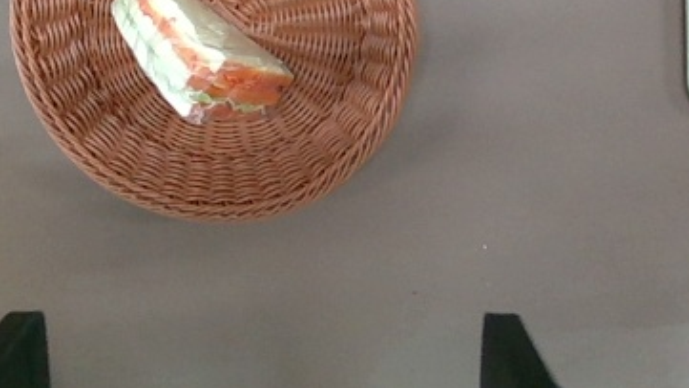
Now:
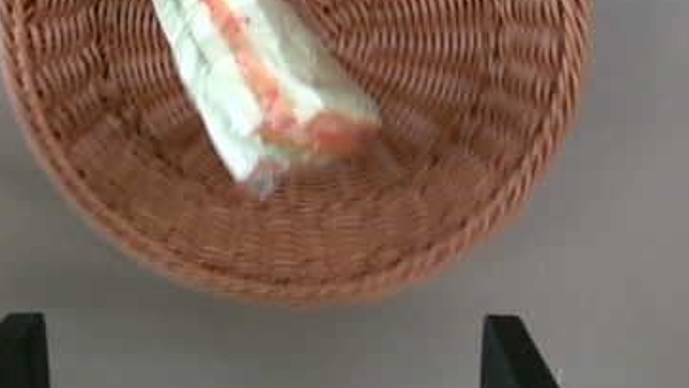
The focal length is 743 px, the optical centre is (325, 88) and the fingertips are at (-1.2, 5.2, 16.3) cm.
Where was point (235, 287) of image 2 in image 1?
[216, 212]
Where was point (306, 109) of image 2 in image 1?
[216, 63]
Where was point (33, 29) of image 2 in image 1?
[41, 61]
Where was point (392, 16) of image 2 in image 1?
[282, 1]
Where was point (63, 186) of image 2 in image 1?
[82, 164]
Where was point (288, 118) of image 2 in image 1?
[205, 70]
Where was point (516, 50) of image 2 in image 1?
[373, 5]
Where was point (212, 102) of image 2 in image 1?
[159, 73]
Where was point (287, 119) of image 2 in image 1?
[205, 71]
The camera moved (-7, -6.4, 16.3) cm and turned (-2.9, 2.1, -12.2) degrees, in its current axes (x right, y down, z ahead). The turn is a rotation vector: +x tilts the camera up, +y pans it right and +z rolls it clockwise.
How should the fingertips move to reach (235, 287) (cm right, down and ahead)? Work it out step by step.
In image 1: (216, 212)
Lens distortion: small
Without the rotation = (216, 212) rotated by (2.9, -2.1, 12.2) degrees = (169, 146)
Shift in y = 146 − 287 = -141 px
Pixels from centre = 146 − 88 = 58 px
Depth = (focal length × move down − pixels from centre × move ahead) ÷ shift = (743 × (-6.4) − 58 × 16.3) ÷ (-141) = (-4755.2 − 945.4) ÷ (-141) = -5700.6 ÷ (-141) = 40.4 cm
Right of the camera = (x − centre x) × depth ÷ focal length = (235 − 325) × 40.4 ÷ 743 = -4.9 cm
Down from the camera = (y − centre y) × depth ÷ focal length = (287 − 88) × 40.4 ÷ 743 = 10.8 cm
From the fingertips = (right, down, depth) − fingertips = (-4.9, 10.8, 40.4) − (-1.2, 5.2, 16.3) = (-3.7, 5.6, 24.1) cm
Would the fingertips close on that exact spot? no
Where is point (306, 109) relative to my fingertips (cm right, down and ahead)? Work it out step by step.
In image 1: (216, 63)
Lens distortion: small
Without the rotation = (216, 63) rotated by (2.9, -2.1, 12.2) degrees = (200, 0)
Shift in y = 0 − 109 = -109 px
Pixels from centre = 0 − 88 = -88 px
Depth = (focal length × move down − pixels from centre × move ahead) ÷ shift = (743 × (-6.4) − (-88) × 16.3) ÷ (-109) = (-4755.2 − (-1434.4)) ÷ (-109) = -3320.8 ÷ (-109) = 30.5 cm
Right of the camera = (x − centre x) × depth ÷ focal length = (306 − 325) × 30.5 ÷ 743 = -0.8 cm
Down from the camera = (y − centre y) × depth ÷ focal length = (109 − 88) × 30.5 ÷ 743 = 0.9 cm
From the fingertips = (right, down, depth) − fingertips = (-0.8, 0.9, 30.5) − (-1.2, 5.2, 16.3) = (0.4, -4.3, 14.2) cm
Would the fingertips close on that exact spot? no
